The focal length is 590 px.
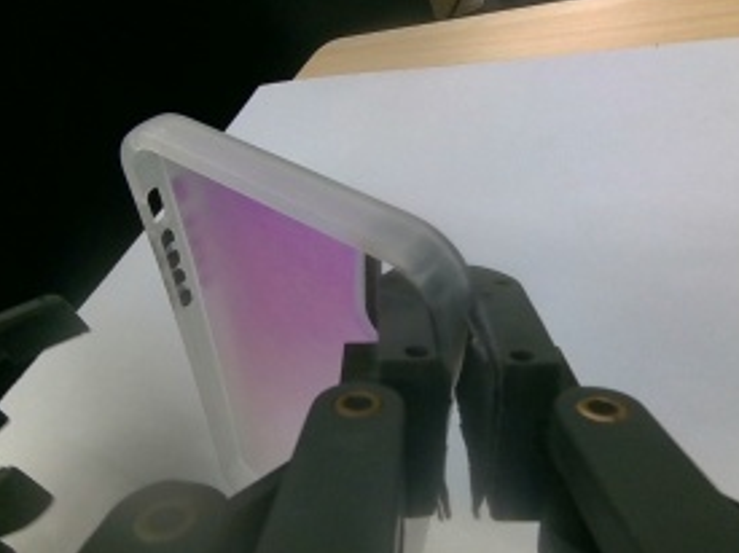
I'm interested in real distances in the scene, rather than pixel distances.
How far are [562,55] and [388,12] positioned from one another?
3.567ft

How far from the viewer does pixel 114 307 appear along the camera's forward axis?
474 mm

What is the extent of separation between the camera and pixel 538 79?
1.247 ft

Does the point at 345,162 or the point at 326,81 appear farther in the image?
the point at 326,81

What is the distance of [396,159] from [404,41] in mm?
207

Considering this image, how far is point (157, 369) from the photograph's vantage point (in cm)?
40.0

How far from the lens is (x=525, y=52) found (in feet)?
1.47

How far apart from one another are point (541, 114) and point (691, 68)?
85mm

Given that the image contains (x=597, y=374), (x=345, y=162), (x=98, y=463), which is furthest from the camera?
(x=345, y=162)

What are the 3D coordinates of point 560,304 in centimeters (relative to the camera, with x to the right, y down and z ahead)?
(8.9, 1.3, 27.0)

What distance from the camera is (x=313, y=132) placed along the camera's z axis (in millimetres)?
489

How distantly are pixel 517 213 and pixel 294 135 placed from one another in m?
0.25

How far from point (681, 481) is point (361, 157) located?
1.286ft

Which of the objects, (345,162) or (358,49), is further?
(358,49)

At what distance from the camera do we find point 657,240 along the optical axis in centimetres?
26.4

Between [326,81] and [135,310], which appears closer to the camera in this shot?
[135,310]

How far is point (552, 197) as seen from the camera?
313 mm

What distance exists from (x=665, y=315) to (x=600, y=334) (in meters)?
0.03

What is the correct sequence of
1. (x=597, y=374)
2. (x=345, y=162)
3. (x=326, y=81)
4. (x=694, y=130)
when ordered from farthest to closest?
(x=326, y=81) > (x=345, y=162) > (x=694, y=130) > (x=597, y=374)

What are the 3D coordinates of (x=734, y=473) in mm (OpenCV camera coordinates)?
(125, 68, 194)

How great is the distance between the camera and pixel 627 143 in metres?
0.31

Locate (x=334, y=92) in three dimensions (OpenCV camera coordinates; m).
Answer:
(-0.030, -0.160, 0.510)

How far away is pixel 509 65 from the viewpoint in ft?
1.33
